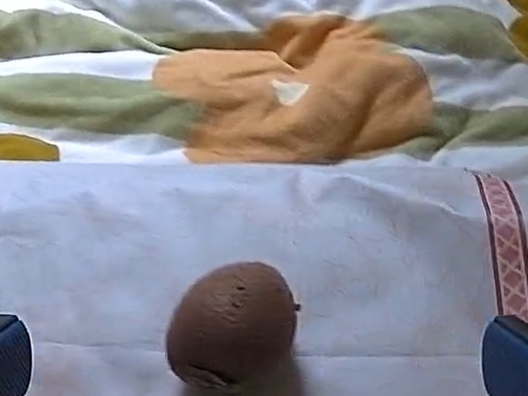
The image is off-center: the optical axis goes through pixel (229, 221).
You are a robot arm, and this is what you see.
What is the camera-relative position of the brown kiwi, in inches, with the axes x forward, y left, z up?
10.4, 0.2, -2.7
